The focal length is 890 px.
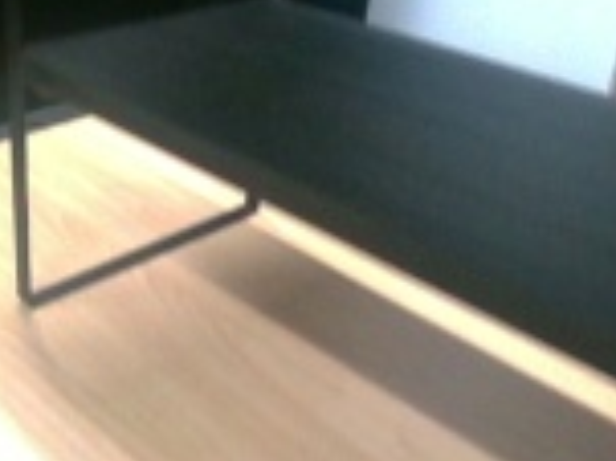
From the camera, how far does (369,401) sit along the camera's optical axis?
22.75 inches

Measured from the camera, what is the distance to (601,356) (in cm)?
30.4

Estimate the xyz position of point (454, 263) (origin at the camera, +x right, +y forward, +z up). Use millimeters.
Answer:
(52, 333, -12)

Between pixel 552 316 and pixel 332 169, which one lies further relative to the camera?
pixel 332 169

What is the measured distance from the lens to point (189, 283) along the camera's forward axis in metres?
0.677

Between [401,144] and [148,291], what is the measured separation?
303 mm

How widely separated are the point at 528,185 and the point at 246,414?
0.245m

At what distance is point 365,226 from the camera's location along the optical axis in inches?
14.08

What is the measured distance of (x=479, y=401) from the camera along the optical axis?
1.942ft

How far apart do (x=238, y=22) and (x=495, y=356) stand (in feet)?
0.944

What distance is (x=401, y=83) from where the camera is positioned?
49.8 centimetres

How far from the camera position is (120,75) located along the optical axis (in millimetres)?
474

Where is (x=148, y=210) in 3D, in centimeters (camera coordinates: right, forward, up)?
(-14.2, 77.3, 1.8)

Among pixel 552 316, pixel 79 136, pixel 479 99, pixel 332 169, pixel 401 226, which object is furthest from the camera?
pixel 79 136

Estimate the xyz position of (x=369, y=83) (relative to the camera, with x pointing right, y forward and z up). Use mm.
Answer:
(31, 494, 80)

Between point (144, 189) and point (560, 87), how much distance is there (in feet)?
1.365

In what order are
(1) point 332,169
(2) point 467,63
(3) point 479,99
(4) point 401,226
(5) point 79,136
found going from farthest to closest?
(5) point 79,136 > (2) point 467,63 > (3) point 479,99 > (1) point 332,169 > (4) point 401,226

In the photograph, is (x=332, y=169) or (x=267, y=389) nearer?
(x=332, y=169)

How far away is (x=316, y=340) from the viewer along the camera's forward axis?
631 mm

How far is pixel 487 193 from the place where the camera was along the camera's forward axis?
384 millimetres

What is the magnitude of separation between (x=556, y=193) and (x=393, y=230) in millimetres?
81

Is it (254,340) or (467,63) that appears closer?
(467,63)

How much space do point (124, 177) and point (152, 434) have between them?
35.3cm
